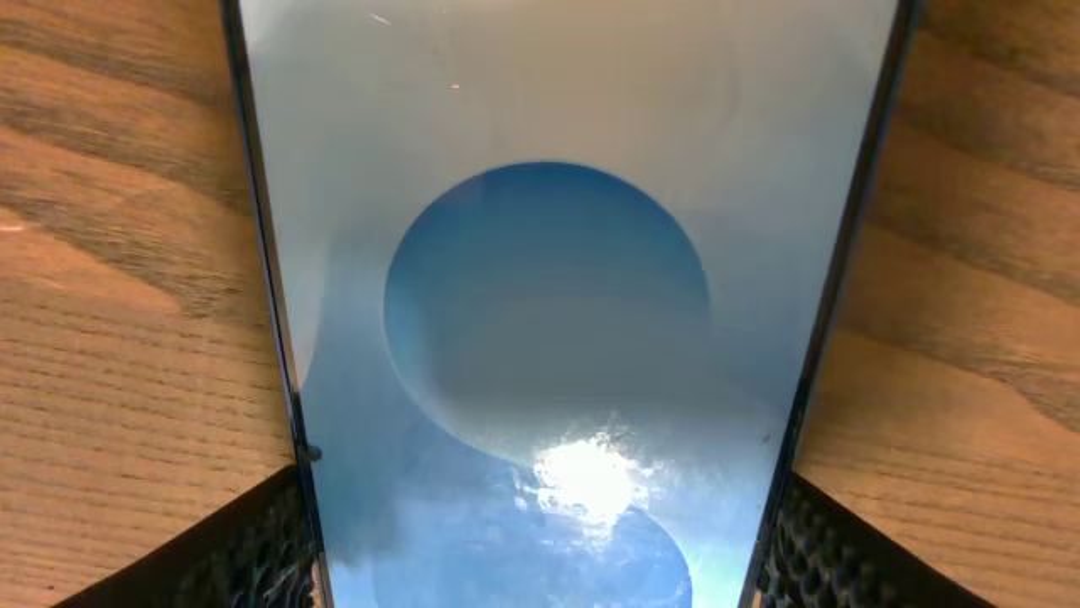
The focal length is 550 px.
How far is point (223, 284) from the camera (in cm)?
8.2
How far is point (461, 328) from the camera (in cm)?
8.0
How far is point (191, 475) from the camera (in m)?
0.10
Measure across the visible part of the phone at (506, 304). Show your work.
Actual size: about 8.4 cm
Edge pixels: (272, 304), (832, 304)
Size in pixels = 832 - 272 = 560 px
